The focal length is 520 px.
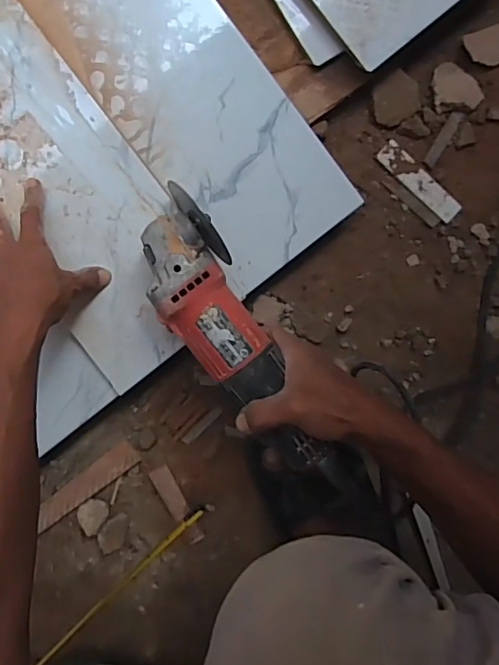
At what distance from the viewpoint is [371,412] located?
0.424m

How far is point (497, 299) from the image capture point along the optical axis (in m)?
0.594

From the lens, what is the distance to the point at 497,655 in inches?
9.36

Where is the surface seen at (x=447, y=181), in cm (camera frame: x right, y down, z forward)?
(22.3, -17.5, 58.4)

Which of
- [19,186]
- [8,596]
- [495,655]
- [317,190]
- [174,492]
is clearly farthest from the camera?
[174,492]

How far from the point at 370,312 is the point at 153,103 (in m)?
0.325

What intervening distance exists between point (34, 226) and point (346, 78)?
358 millimetres

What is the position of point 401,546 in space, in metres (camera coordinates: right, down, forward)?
(0.158, 0.218, 0.596)

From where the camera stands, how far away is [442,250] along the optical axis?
23.15 inches

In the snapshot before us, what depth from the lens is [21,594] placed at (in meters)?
0.306

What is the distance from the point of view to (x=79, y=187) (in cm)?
47.7

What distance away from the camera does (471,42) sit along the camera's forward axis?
1.853ft

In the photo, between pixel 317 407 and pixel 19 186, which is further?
pixel 19 186

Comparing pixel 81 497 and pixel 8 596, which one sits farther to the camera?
pixel 81 497

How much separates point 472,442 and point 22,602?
47.9cm

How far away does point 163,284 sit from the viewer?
0.430m

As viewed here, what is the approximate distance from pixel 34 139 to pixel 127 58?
0.398 ft

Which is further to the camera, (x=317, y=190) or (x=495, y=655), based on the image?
(x=317, y=190)

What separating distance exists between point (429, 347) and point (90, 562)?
434 mm

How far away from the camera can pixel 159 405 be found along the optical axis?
573 millimetres

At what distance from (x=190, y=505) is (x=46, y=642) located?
0.199 meters

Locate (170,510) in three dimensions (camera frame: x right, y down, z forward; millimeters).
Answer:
(-86, 183, 578)

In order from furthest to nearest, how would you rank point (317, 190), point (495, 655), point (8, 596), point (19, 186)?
point (317, 190), point (19, 186), point (8, 596), point (495, 655)
